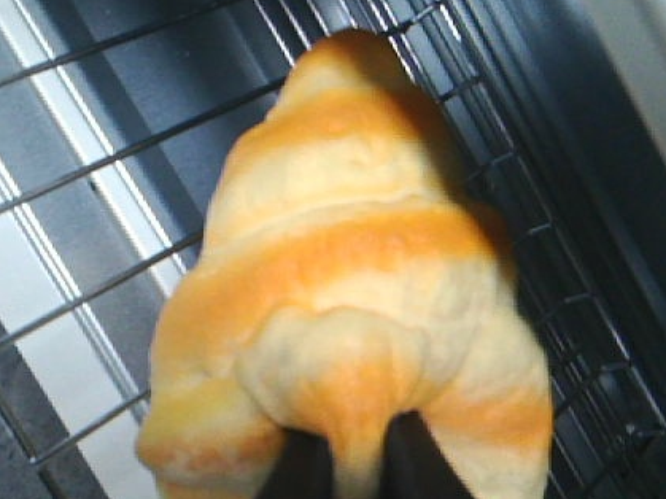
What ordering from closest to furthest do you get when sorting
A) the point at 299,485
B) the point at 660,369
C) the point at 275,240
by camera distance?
1. the point at 299,485
2. the point at 275,240
3. the point at 660,369

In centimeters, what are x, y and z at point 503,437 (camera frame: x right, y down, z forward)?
(2.5, 2.8, 11.5)

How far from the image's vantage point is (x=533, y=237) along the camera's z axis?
0.291m

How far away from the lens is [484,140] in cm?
28.9

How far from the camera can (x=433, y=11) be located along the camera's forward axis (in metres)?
0.286

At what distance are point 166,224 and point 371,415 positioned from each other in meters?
0.123

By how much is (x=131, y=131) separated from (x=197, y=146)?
0.063 ft

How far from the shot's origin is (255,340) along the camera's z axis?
0.357 ft

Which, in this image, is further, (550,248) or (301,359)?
(550,248)

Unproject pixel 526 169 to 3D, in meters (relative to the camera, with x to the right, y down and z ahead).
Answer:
(0.074, -0.031, 0.295)

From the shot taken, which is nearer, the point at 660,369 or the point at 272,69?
the point at 272,69

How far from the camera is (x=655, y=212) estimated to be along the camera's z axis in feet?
0.964

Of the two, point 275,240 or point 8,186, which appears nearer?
point 275,240

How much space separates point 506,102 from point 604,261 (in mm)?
74

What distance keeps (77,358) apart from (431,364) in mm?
109

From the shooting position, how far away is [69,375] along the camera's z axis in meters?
0.184

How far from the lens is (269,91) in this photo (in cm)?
24.1

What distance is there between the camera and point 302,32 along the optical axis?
10.05 inches

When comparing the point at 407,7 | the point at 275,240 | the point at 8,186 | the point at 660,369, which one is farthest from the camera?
the point at 660,369

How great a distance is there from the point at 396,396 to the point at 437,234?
27 mm

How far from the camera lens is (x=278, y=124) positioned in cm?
13.1

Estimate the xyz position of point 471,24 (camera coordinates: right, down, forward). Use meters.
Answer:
(0.052, -0.085, 0.293)

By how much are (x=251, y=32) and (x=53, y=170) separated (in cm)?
8.0
